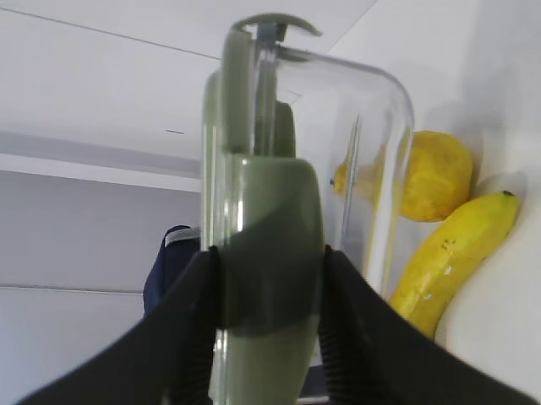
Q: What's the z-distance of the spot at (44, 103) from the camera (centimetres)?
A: 94.8 cm.
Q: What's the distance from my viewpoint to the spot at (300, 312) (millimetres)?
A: 109 mm.
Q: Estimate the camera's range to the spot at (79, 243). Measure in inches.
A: 49.0 in.
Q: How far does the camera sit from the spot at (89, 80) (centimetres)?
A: 82.6 cm.
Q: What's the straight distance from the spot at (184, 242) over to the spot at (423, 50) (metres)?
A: 0.322 m.
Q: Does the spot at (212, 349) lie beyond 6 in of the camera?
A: No.
